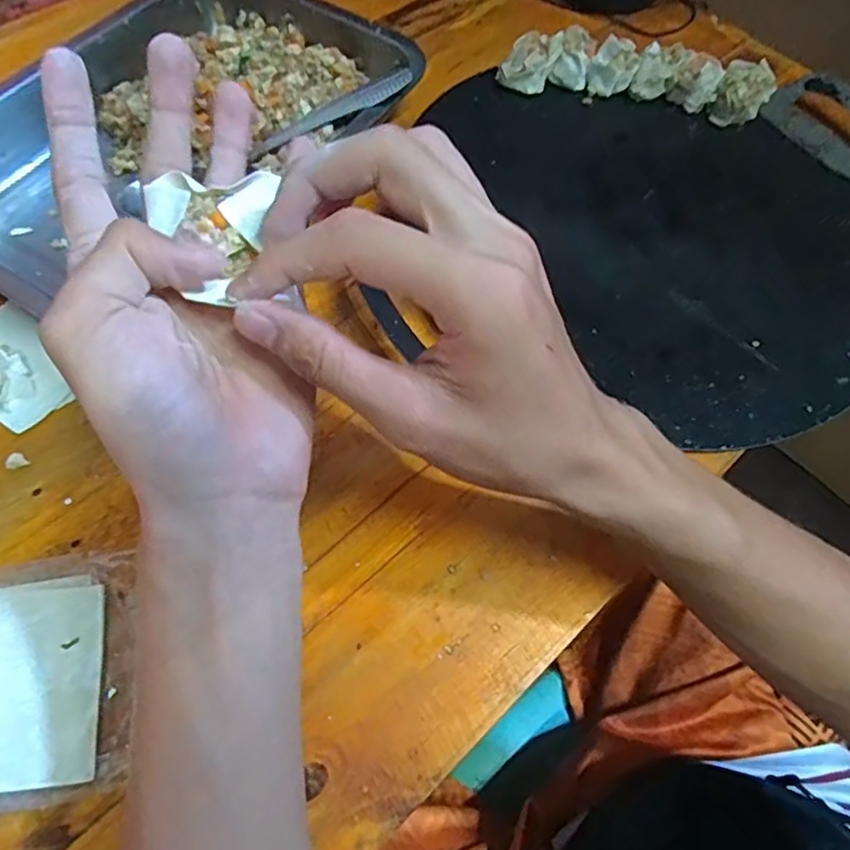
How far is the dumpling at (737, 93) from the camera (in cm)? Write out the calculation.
Opposite edges: (765, 59), (709, 121)
Actual size ~ 6.1 cm
Apparent size = sqrt((765 - 709)**2 + (121 - 59)**2) = 84 px
Focal length ~ 650 px
Depth = focal length * actual size / apparent size = 650 * 6.1 / 84 = 47.2 cm
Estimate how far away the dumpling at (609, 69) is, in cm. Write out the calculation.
Opposite edges: (609, 35), (609, 96)
Actual size ~ 4.6 cm
Apparent size = 96 - 35 = 61 px
Depth = focal length * actual size / apparent size = 650 * 4.6 / 61 = 49.0 cm
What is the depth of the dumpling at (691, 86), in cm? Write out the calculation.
Opposite edges: (713, 57), (684, 110)
Actual size ~ 4.5 cm
Apparent size = sqrt((713 - 684)**2 + (110 - 57)**2) = 60 px
Depth = focal length * actual size / apparent size = 650 * 4.5 / 60 = 48.8 cm
